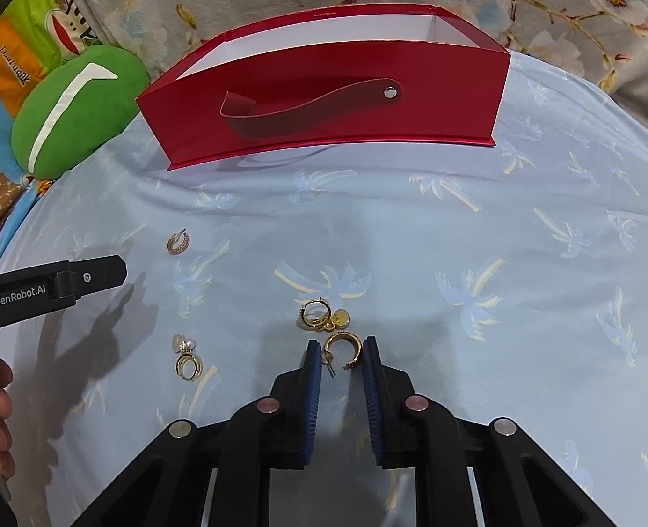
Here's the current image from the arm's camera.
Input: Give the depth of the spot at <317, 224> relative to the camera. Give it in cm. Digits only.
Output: 17.9
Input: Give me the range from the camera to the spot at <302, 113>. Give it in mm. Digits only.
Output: 189
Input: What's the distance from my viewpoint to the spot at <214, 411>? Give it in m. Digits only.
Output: 0.117
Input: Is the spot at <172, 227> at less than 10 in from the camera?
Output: yep
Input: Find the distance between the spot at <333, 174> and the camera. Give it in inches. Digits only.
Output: 8.3
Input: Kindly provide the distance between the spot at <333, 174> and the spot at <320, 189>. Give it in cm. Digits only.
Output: 2.0
